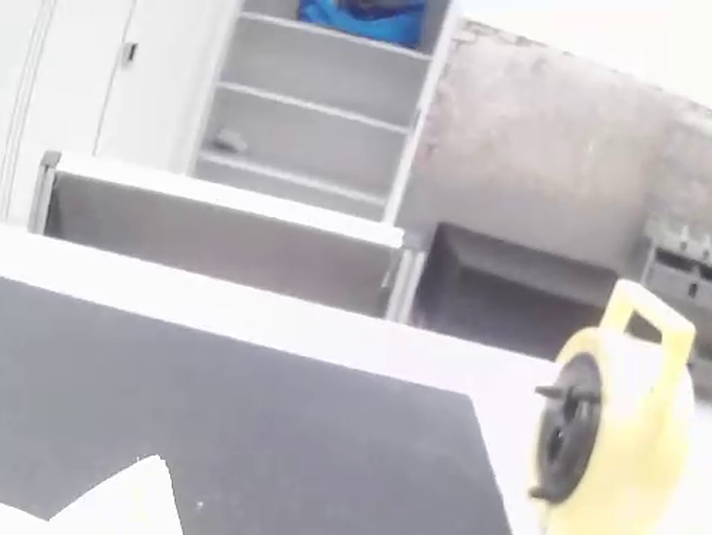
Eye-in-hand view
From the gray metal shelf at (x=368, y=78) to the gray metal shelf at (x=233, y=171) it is 30.6 inches.
